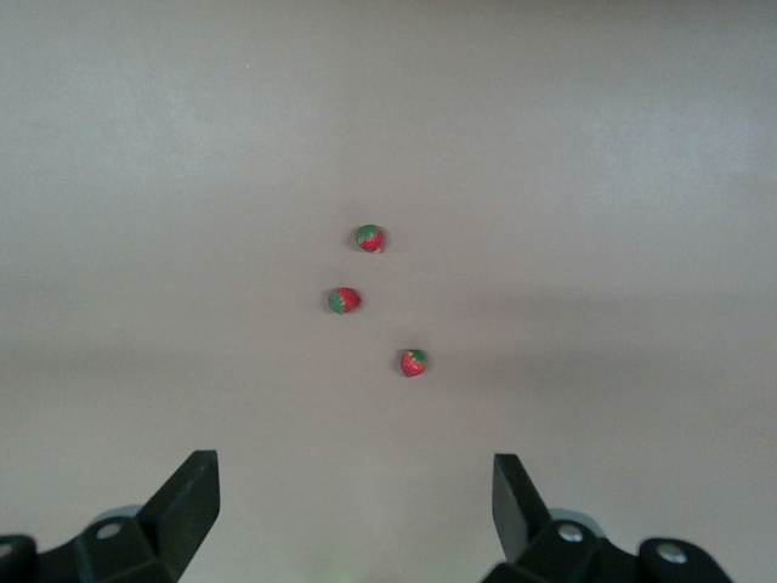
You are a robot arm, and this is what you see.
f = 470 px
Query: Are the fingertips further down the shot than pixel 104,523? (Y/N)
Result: N
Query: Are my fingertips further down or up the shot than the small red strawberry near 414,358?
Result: down
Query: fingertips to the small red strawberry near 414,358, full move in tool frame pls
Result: 4.3 centimeters to the right, 7.1 centimeters down, 41.8 centimeters forward
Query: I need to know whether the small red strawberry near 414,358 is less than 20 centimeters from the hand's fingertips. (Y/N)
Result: N
